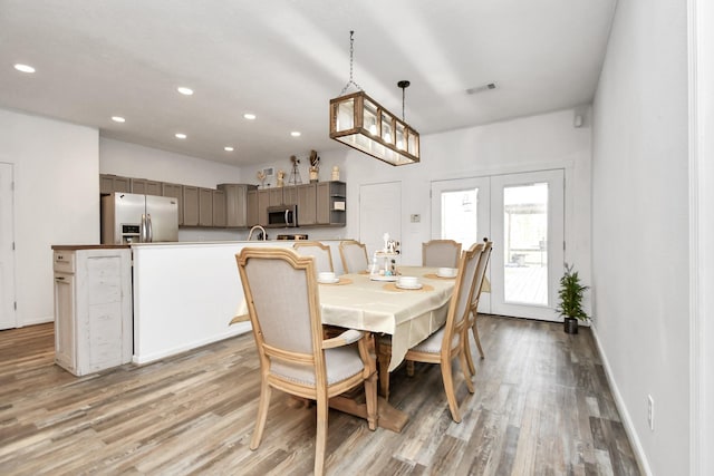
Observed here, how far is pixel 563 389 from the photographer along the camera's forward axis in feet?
7.80

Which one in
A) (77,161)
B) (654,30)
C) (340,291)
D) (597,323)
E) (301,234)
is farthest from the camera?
(301,234)

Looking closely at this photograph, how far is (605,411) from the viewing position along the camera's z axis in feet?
6.79

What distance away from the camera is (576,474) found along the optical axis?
5.03 ft

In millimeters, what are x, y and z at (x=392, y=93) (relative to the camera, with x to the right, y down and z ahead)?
(383, -1582, 3600)

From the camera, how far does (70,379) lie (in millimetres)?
2607

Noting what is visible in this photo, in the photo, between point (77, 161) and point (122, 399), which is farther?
point (77, 161)

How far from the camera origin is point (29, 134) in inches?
166

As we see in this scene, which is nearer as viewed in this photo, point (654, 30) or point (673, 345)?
point (673, 345)

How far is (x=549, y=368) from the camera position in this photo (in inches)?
109

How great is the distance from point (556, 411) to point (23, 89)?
564cm

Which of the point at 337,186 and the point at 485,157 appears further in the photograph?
the point at 337,186

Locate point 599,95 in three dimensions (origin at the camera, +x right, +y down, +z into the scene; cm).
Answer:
(236, -139, 321)

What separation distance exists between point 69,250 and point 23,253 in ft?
7.71

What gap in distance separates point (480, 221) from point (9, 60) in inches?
209

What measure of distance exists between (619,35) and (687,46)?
1.53 meters

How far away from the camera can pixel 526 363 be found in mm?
2871

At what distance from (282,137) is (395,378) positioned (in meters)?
4.11

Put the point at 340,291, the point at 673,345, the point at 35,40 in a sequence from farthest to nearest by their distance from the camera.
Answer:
the point at 35,40 > the point at 340,291 > the point at 673,345

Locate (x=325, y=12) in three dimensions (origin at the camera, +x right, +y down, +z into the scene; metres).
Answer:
(-0.22, -1.57, 2.30)

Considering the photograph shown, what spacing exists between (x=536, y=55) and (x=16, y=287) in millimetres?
6363

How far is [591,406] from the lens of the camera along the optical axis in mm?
2139

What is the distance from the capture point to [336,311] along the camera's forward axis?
1.74 metres
